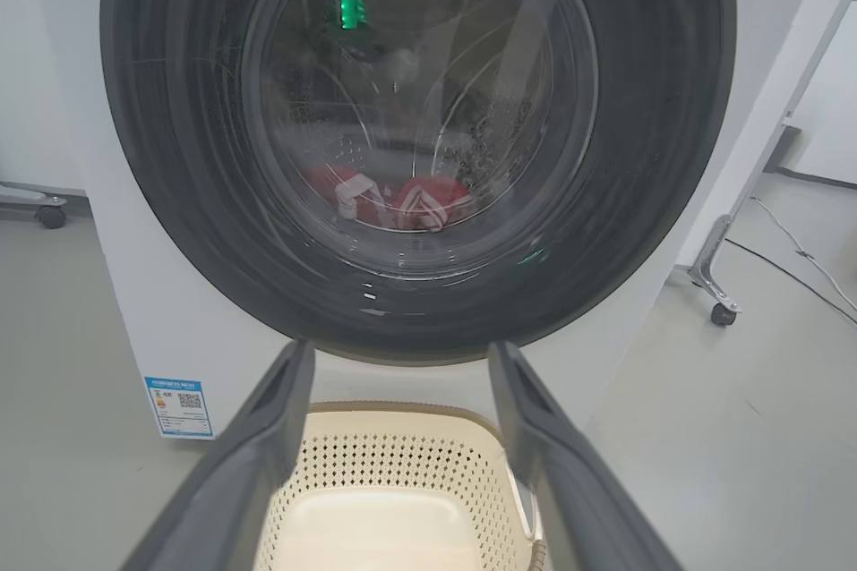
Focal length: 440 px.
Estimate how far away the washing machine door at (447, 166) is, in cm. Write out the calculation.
Physical size ~ 45.4 cm
Endpoints: (130, 166), (705, 166)
Size in the image = 705 - 130 = 575 px
Depth = focal length * physical size / size in the image = 440 * 45.4 / 575 = 34.7 cm
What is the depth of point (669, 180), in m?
0.35
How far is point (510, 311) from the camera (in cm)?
42.4
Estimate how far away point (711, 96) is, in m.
0.31
